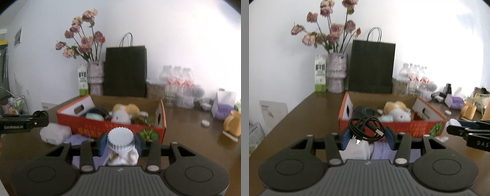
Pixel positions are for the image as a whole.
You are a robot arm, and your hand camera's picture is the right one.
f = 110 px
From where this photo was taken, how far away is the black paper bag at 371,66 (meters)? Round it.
Approximately 0.63 meters.
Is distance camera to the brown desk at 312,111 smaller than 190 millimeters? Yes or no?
No.
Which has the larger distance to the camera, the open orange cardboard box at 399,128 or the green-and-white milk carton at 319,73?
The green-and-white milk carton, by depth.
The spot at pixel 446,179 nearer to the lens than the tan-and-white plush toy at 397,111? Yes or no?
Yes.
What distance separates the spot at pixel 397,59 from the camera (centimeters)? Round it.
Roughly 72 centimeters from the viewpoint.
